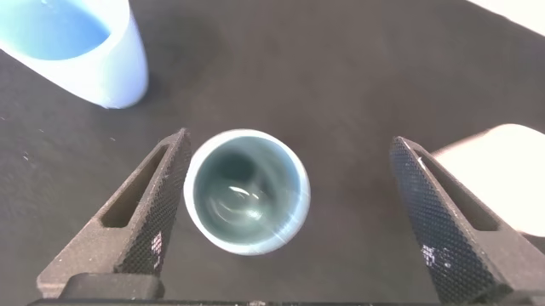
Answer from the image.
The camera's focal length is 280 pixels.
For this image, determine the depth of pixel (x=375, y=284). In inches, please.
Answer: 10.5 in
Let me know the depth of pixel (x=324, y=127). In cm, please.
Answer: 29.0 cm
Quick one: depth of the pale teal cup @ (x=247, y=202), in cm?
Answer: 24.9 cm
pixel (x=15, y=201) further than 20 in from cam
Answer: no
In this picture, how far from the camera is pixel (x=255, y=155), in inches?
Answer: 8.2 in
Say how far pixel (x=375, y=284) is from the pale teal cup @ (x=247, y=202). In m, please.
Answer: 0.150 m
